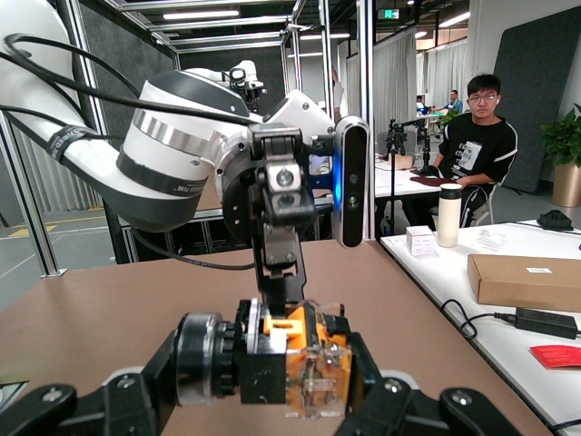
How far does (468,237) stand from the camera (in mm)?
1277

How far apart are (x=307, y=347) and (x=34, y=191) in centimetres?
134.6

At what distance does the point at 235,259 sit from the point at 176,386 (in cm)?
113.6

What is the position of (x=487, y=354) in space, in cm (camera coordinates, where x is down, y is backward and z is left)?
(27.7, -71.3, -39.8)

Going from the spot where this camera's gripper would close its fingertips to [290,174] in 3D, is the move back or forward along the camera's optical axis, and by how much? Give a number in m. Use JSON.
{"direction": "forward", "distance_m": 0.075}

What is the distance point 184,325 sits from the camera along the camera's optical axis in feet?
0.439

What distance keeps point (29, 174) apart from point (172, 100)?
1132 mm

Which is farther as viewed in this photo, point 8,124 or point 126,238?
point 126,238

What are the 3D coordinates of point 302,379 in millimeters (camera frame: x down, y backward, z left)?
(59, -129, -4)

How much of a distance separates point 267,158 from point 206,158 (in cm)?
9.8

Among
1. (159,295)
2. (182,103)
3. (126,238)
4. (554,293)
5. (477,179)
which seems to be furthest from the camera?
(477,179)

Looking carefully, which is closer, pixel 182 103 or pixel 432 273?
pixel 182 103

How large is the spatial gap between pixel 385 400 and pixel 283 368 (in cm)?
3.8

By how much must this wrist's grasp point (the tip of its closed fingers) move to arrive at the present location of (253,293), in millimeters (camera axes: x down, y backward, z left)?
(152, -840, 101)

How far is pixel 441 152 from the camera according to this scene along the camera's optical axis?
285.4cm

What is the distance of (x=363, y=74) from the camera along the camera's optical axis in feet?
3.792

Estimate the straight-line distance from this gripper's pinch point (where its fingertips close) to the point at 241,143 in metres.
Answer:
0.169

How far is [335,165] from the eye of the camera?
0.268 meters

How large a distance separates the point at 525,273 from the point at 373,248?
47.4cm

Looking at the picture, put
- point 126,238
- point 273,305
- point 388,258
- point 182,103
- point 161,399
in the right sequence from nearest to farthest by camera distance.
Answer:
point 161,399 < point 273,305 < point 182,103 < point 388,258 < point 126,238

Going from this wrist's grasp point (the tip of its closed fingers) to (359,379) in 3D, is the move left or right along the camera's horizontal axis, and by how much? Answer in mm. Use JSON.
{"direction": "right", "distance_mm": 34}

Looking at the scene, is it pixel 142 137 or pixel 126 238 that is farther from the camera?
pixel 126 238

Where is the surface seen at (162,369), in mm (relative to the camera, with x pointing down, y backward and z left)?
(52, -122, 46)

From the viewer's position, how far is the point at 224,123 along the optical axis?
0.995ft

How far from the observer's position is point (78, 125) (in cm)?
35.4

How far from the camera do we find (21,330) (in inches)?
36.00

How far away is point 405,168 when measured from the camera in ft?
8.474
